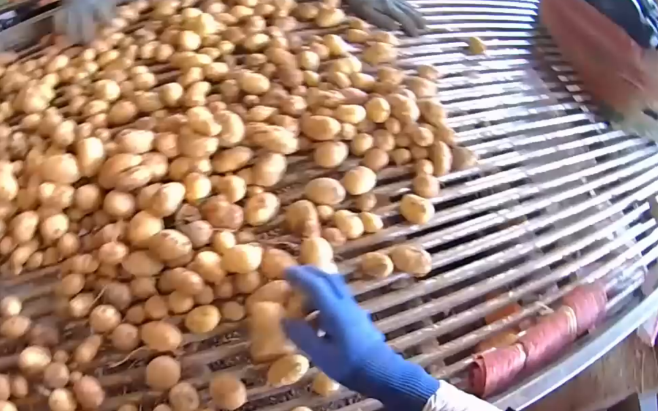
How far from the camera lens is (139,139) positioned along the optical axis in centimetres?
53.9

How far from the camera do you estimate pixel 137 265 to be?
482 millimetres

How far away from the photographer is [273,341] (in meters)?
0.461

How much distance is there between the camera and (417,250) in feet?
1.839

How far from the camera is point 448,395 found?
0.355m

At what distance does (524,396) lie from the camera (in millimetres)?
470

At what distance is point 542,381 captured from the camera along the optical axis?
472 millimetres

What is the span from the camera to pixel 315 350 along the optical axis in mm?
396

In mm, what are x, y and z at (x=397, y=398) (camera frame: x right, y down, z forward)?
(74, 174, 362)

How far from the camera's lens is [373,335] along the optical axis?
1.318ft

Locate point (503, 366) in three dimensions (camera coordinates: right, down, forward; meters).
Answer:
(0.240, 0.191, 0.484)

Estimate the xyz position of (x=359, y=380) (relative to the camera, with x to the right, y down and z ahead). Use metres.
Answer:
(0.036, 0.162, 0.374)
